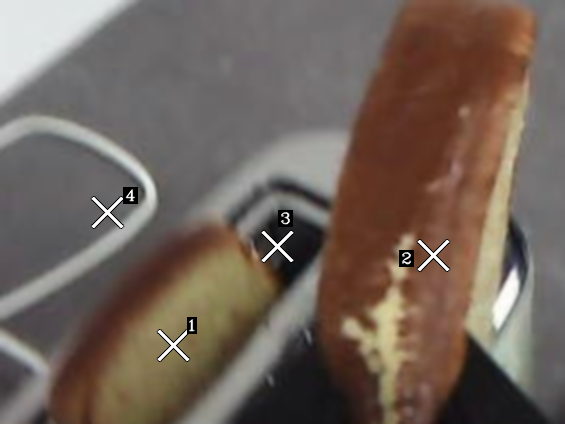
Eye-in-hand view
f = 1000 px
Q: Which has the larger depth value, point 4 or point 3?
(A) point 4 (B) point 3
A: (A)
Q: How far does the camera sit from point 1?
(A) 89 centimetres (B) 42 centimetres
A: (B)
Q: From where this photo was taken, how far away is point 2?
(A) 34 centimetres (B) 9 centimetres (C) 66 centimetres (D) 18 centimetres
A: (B)
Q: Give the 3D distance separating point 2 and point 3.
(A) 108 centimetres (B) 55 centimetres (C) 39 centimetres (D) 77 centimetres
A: (C)
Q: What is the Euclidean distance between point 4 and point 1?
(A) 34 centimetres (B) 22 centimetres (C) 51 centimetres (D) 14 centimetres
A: (A)
